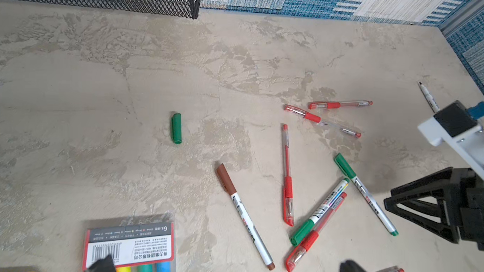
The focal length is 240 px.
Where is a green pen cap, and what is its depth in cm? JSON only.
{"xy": [176, 127], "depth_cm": 33.5}
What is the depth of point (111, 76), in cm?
35.0
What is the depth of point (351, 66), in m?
0.505
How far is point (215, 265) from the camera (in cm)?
28.6
